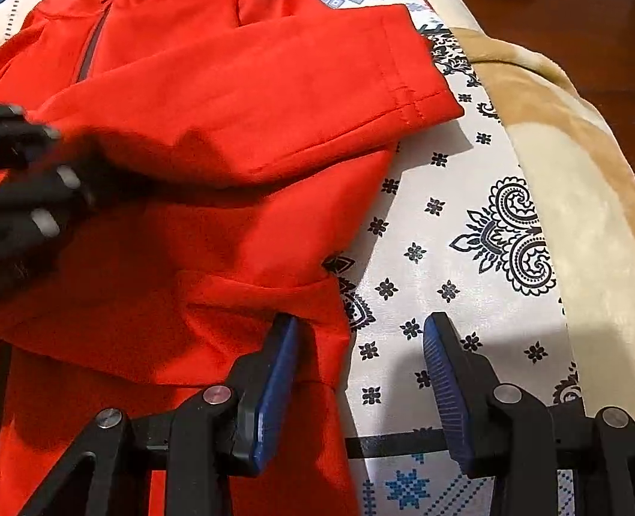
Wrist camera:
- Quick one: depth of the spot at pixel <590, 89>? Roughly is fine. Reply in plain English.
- The camera is 68 centimeters from the spot at pixel <590, 89>.
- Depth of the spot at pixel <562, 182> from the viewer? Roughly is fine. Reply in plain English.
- Somewhere near 12 centimeters.
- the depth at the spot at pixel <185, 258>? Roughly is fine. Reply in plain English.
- Around 13 centimeters.
